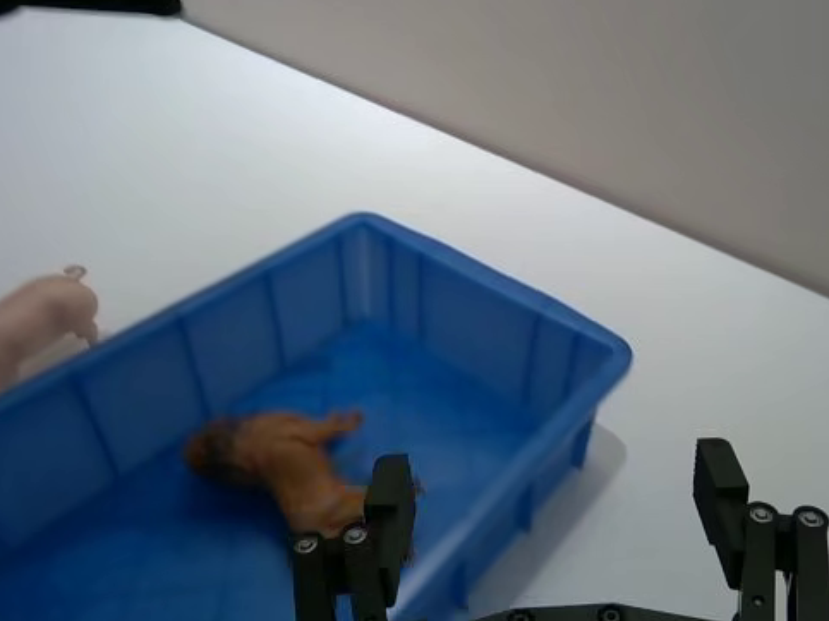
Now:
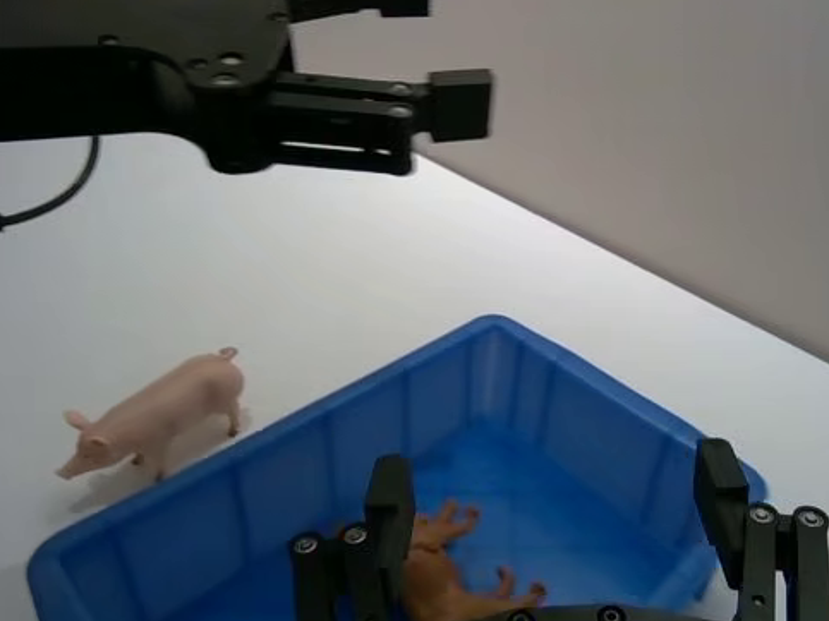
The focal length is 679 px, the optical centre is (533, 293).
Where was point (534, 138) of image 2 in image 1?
[410, 38]
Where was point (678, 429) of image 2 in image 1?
[548, 306]
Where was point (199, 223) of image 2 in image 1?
[47, 148]
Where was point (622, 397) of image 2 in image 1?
[492, 280]
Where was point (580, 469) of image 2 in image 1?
[462, 359]
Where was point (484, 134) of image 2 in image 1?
out of view
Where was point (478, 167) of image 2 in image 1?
[355, 74]
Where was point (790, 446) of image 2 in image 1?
[671, 323]
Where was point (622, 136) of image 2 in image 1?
[497, 29]
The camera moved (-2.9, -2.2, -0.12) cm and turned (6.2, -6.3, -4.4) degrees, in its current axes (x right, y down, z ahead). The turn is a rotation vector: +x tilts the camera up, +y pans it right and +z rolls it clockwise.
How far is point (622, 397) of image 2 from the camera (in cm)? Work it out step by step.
In image 1: (492, 280)
Lens distortion: small
Corrected for the turn = (492, 280) rotated by (-6.2, 6.3, 4.4) degrees = (565, 353)
Parallax in x = 565 − 622 = -57 px
Pixels from centre = 565 − 533 = 32 px
Depth = (focal length × move right − pixels from centre × move ahead) ÷ parallax = (679 × (-2.9) − 32 × (-0.12)) ÷ (-57) = (-1969.1 − (-3.84)) ÷ (-57) = -1965.26 ÷ (-57) = 34.5 cm
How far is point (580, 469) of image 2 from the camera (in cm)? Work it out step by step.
In image 1: (462, 359)
Lens distortion: small
Corrected for the turn = (462, 359) rotated by (-6.2, 6.3, 4.4) degrees = (529, 431)
Parallax in x = 529 − 580 = -51 px
Pixels from centre = 529 − 533 = -4 px
Depth = (focal length × move right − pixels from centre × move ahead) ÷ parallax = (679 × (-2.9) − (-4) × (-0.12)) ÷ (-51) = (-1969.1 − 0.48) ÷ (-51) = -1969.58 ÷ (-51) = 38.6 cm
